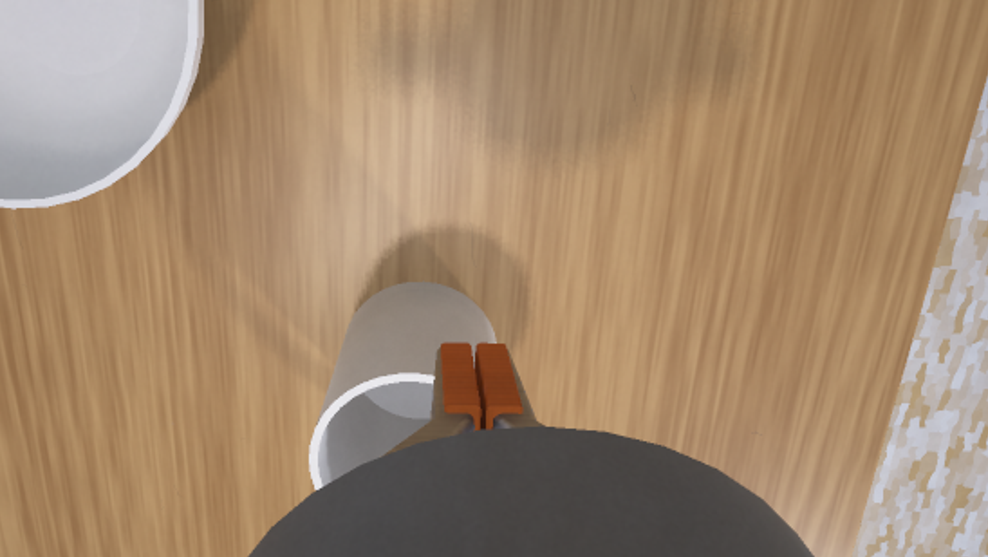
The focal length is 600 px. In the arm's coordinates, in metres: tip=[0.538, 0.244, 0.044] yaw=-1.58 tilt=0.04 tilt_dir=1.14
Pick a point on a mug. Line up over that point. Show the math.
Mug: at (383, 355)
Going straight down, the gripper lands at: (459, 228)
Error right in the picture ≈ -0.028 m
Error up in the picture ≈ -0.026 m
Picture right, in the arm's axes = (cos(yaw), sin(yaw)) = (cos(-1.58), sin(-1.58)) = (-0.009, -1.000)
Picture up, in the arm's axes = (-sin(yaw), cos(yaw)) = (1.000, -0.009)
Move = error right * picture right + error up * picture up = -0.028 * (-0.009, -1.000) + (-0.026) * (1.000, -0.009) = (-0.026, 0.028) m
New position = tip + move = (0.538, 0.244) + (-0.026, 0.028) = (0.512, 0.272) m
Distance to move = sqrt((-0.026)^2 + 0.028^2) = 0.038 m
Lined up before moving (within 0.02 m)? 0.038 >= 0.02, so no
